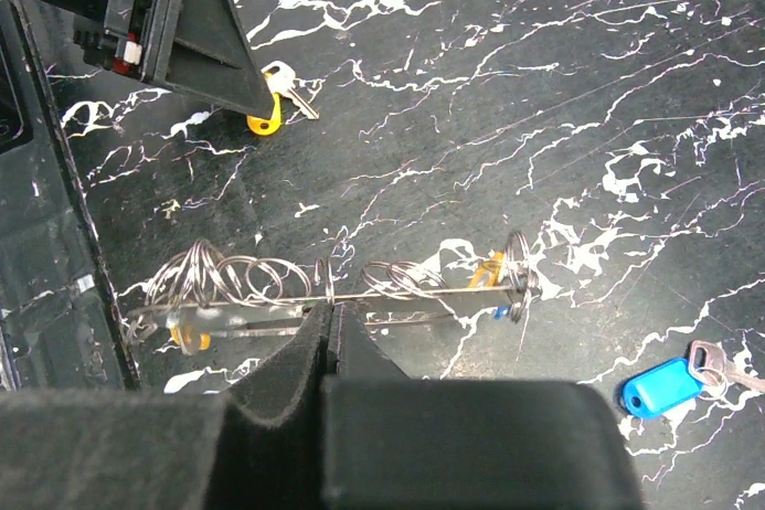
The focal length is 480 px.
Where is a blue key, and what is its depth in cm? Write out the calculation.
Position in the image: (665, 388)
Edge pixels: (651, 370), (670, 408)
Span in pixels = √((670 − 651)² + (408 − 370)²) = 42 px
Actual span ≈ 2.2 cm
Distance = focal length × actual span ÷ span in pixels = 480 × 2.2 ÷ 42 = 25.1 cm
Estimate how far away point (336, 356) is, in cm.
9.9
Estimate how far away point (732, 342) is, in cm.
27.1
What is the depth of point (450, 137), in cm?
31.2
